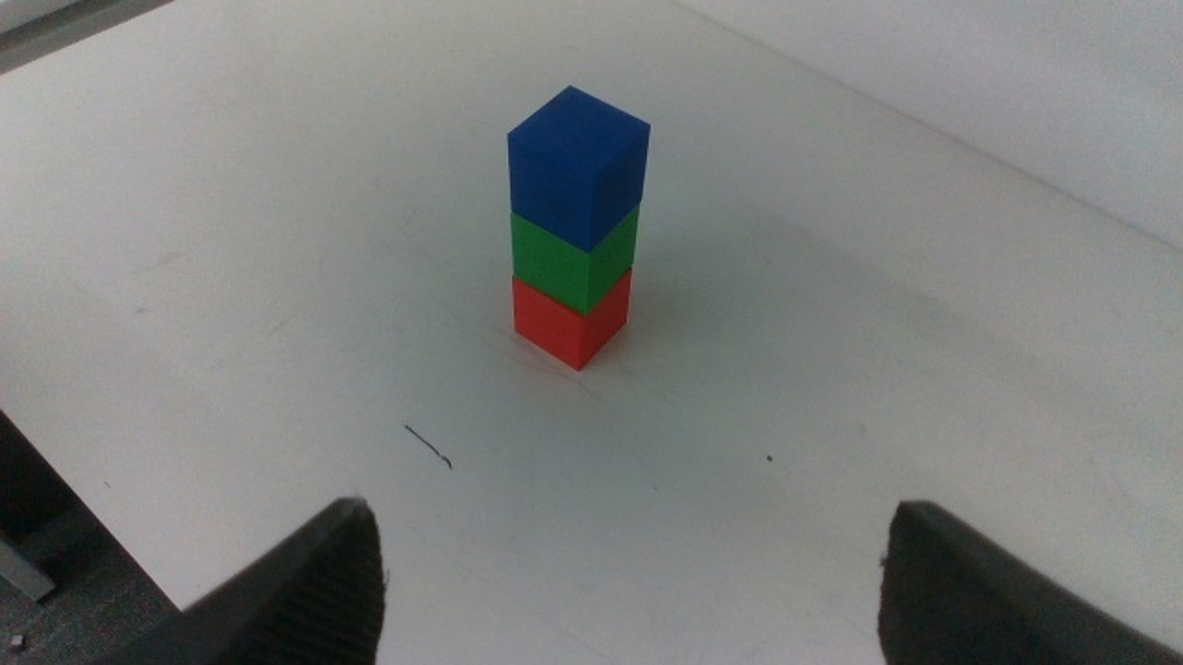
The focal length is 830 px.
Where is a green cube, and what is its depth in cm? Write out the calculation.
Location: (573, 274)
Edges: (515, 266), (633, 259)
Size in pixels = √((633 − 515)² + (266 − 259)²) = 118 px
Actual size ≈ 6.6 cm
Distance = focal length × actual size ÷ size in pixels = 830 × 6.6 ÷ 118 = 46.4 cm
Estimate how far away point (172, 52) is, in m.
0.671
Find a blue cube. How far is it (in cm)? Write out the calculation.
Location: (581, 141)
Edges: (544, 227), (606, 104)
Size in pixels = √((606 − 544)² + (227 − 104)²) = 138 px
Actual size ≈ 6.6 cm
Distance = focal length × actual size ÷ size in pixels = 830 × 6.6 ÷ 138 = 39.7 cm
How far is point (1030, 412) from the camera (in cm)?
50.5
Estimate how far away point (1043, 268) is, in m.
0.585
